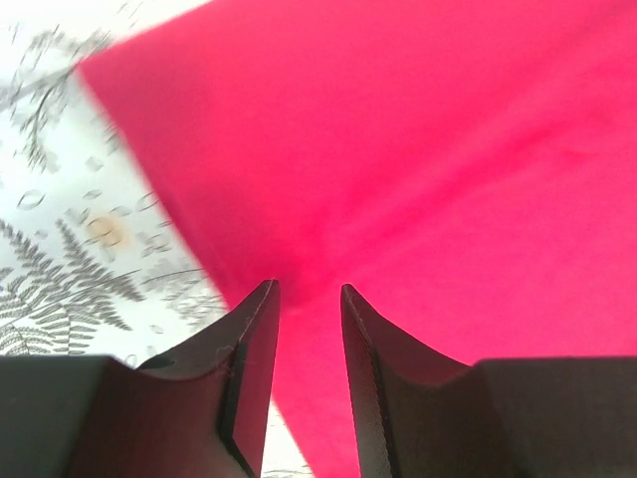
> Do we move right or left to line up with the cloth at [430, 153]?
right
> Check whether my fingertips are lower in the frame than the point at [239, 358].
no
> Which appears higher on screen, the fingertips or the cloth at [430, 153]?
the cloth at [430, 153]
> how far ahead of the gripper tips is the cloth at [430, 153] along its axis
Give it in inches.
2.4
